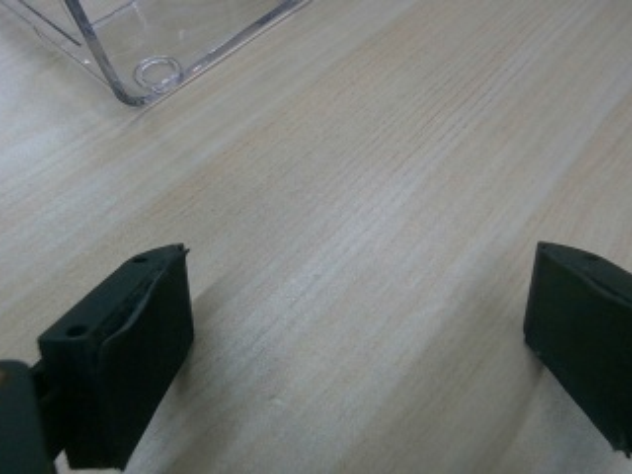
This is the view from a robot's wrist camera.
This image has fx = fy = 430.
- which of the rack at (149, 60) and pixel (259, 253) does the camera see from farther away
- The rack at (149, 60).
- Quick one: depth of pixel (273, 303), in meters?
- 0.109 meters.
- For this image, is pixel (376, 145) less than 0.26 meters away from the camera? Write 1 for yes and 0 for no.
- 1
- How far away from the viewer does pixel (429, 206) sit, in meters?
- 0.123 meters.
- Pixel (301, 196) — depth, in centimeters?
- 12.5 centimeters.
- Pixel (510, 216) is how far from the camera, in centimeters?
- 12.1 centimeters.
